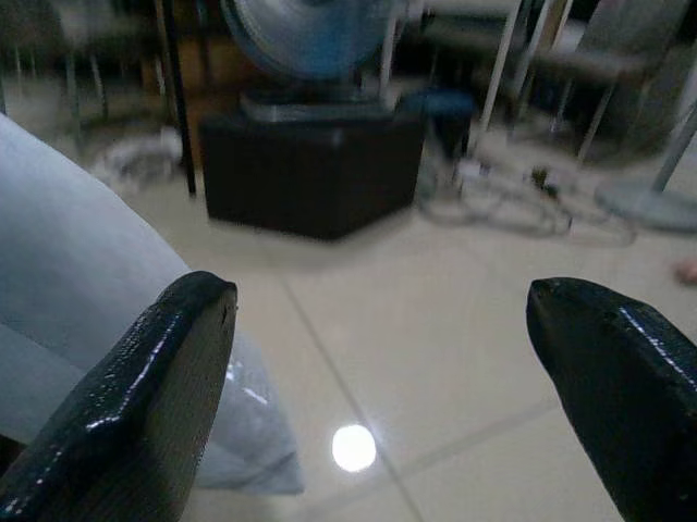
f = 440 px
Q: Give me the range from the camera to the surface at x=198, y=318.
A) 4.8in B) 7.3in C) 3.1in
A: C
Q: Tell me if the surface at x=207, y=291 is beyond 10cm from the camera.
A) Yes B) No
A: B
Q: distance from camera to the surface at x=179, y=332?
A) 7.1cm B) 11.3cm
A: A
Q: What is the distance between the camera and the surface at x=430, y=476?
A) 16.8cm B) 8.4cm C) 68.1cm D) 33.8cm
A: C
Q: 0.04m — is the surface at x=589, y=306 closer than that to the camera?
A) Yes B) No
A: B
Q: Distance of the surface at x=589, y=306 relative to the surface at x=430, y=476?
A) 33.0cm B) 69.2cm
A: B
